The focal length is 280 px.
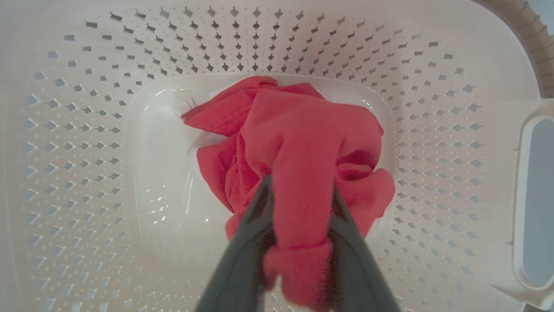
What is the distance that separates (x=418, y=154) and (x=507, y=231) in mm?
66

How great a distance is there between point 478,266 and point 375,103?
0.125m

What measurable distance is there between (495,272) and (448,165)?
0.061 meters

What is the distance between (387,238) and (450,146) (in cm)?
7.9

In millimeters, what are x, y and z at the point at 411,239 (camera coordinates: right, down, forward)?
(89, 56, 178)

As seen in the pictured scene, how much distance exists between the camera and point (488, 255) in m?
0.135

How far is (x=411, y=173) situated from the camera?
18.3cm

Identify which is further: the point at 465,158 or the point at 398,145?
the point at 398,145

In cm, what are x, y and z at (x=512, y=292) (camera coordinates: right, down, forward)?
(11.3, 6.6, 12.1)

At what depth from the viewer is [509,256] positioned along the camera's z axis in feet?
0.411

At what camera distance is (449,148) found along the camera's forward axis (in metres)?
0.158

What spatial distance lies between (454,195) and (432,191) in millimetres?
15

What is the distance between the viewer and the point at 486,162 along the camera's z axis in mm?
138

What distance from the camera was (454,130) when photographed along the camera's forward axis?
0.506ft

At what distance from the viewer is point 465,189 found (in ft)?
0.489

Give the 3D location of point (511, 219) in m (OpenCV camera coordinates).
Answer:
(0.115, 0.031, 0.126)

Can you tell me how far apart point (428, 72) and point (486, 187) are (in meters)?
0.072

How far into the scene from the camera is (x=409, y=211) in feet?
0.601

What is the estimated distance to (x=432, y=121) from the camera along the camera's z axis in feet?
0.545
